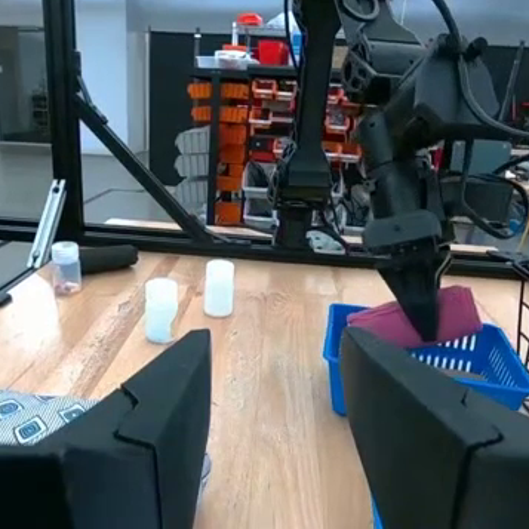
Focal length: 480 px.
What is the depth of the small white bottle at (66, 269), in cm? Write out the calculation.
Actual span ≈ 6.6 cm
Endpoints: (66, 242), (66, 294)
Apparent span = 294 - 242 = 52 px
Depth = focal length * actual span / apparent span = 480 * 6.6 / 52 = 60.9 cm
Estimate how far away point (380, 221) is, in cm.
36.4
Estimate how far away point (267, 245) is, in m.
0.768
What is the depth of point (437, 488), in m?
0.065
